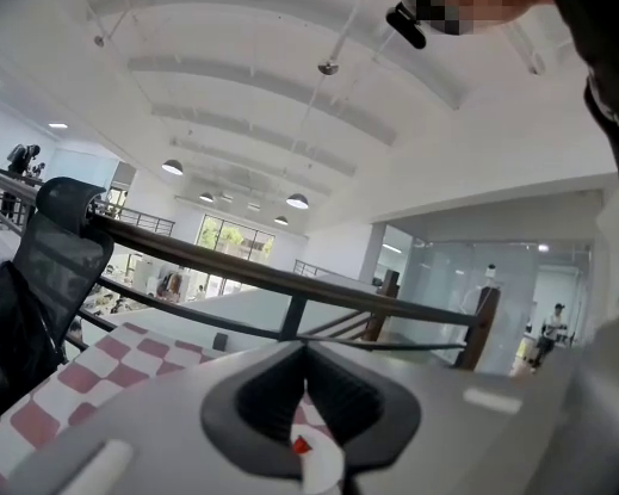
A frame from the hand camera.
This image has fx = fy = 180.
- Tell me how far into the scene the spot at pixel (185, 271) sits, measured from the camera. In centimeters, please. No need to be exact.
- The spot at pixel (185, 271) sits about 524 centimeters away.
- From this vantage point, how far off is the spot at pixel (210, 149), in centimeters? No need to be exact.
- Depth: 447 centimeters.
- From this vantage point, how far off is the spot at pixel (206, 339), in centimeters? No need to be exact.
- The camera is 161 centimeters from the spot at pixel (206, 339).
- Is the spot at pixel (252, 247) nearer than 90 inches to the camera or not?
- No.
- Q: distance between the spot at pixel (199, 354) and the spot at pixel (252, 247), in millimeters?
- approx 5449 millimeters
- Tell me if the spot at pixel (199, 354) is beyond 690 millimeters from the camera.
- No.
